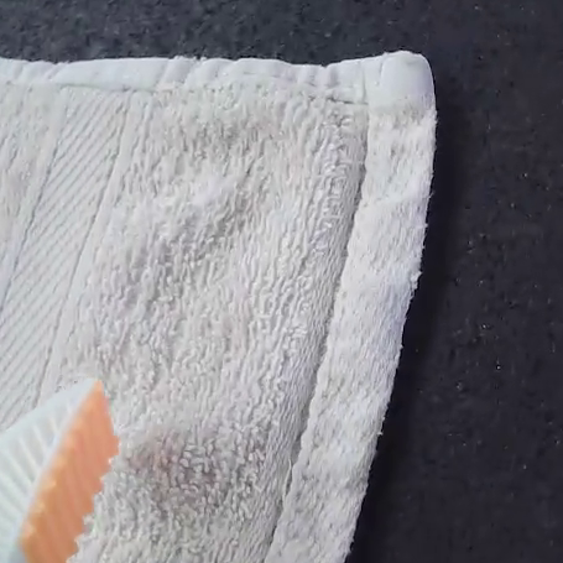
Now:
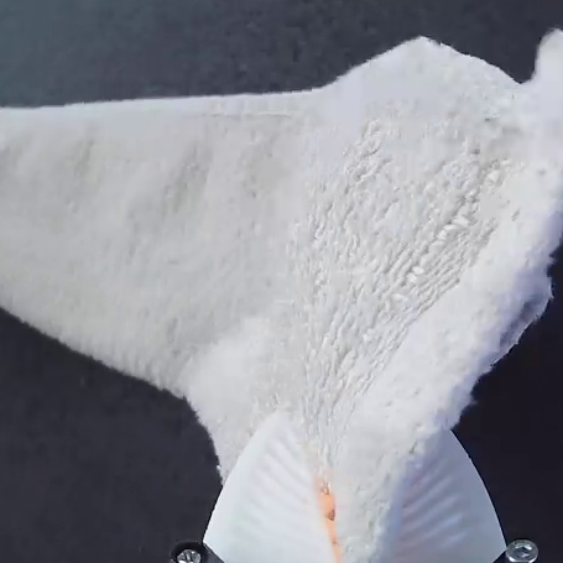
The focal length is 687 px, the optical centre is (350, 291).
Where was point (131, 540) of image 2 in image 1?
out of view
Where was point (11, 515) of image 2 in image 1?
out of view
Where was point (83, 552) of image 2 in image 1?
out of view
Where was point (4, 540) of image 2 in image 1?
out of view
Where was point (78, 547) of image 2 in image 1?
out of view
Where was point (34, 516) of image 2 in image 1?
out of view
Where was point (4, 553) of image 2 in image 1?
out of view
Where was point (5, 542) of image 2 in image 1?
out of view
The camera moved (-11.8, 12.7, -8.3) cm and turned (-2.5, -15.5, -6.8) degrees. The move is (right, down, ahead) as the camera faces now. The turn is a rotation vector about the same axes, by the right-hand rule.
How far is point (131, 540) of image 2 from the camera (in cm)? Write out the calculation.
Match in image 1: out of view, so can't triangulate
Depth ≈ 24.0 cm
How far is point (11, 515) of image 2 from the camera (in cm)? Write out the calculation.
Match in image 1: out of view, so can't triangulate
Depth ≈ 26.8 cm
